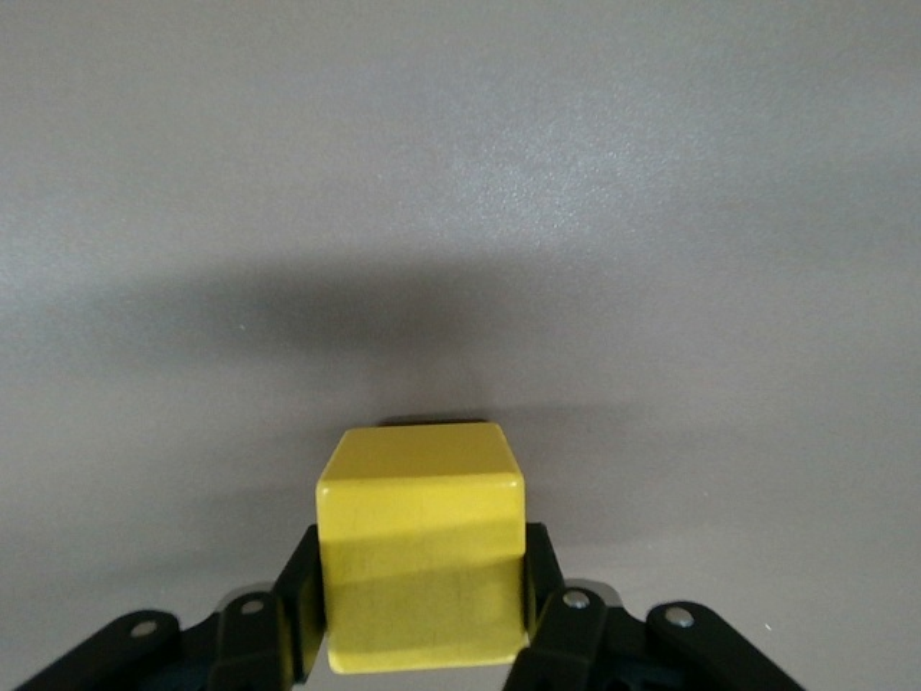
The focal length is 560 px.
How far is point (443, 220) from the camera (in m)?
0.170
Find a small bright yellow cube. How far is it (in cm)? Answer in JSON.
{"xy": [420, 503], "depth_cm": 13.2}
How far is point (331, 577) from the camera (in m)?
0.133
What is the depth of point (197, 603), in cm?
19.2
